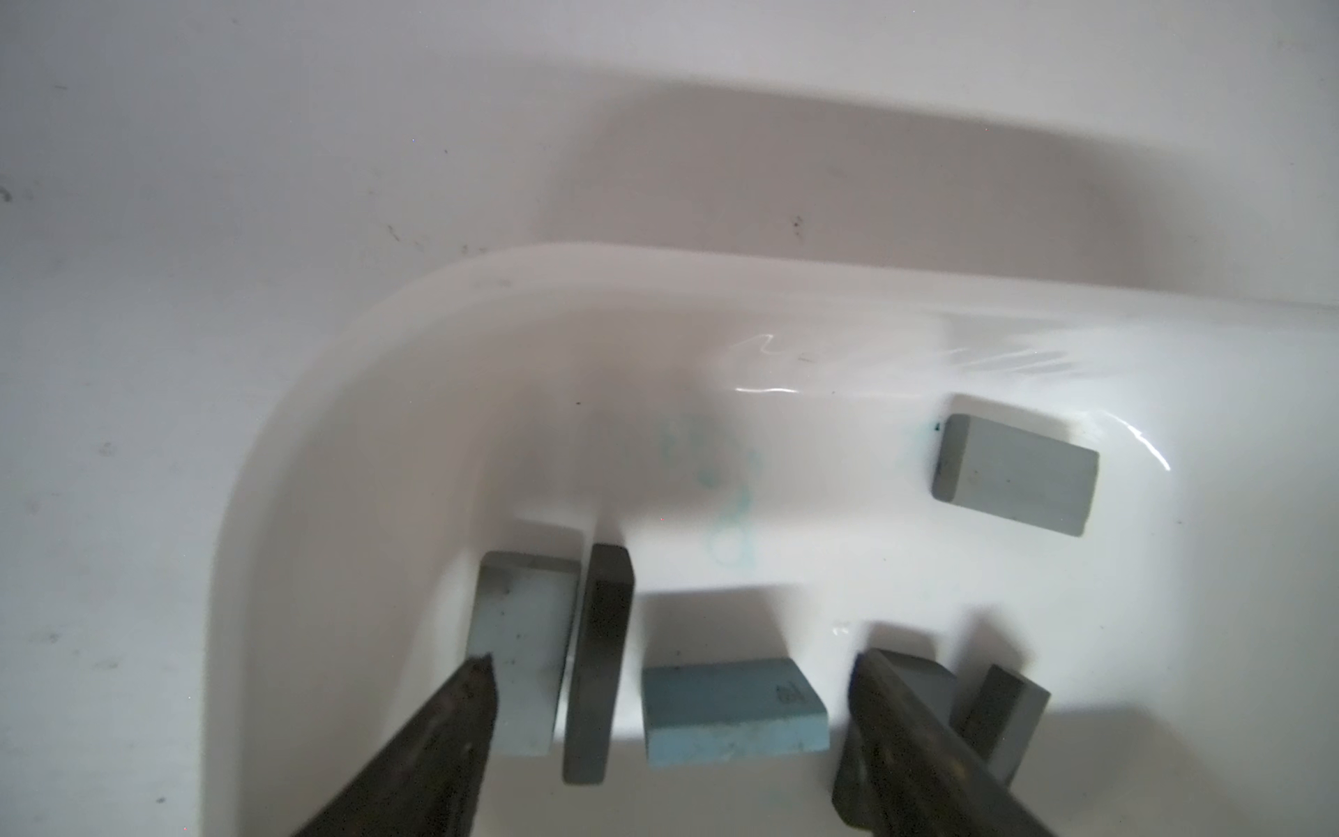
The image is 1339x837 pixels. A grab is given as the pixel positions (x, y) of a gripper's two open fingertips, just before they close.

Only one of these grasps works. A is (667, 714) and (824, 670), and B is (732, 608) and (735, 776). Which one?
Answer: B

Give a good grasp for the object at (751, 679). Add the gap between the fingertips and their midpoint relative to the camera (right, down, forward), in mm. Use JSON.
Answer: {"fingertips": [[596, 711], [841, 668]], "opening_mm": 69, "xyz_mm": [15, 72, 129]}

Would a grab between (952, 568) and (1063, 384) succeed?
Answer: No

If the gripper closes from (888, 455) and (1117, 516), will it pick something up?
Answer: Yes

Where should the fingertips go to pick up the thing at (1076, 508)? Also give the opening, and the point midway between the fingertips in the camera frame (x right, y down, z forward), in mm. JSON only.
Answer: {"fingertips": [[886, 483], [1119, 469]], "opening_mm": 78, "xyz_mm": [103, 19, 142]}

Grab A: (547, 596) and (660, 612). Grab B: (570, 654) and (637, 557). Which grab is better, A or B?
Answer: A

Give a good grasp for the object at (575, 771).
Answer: [[558, 789], [636, 514]]

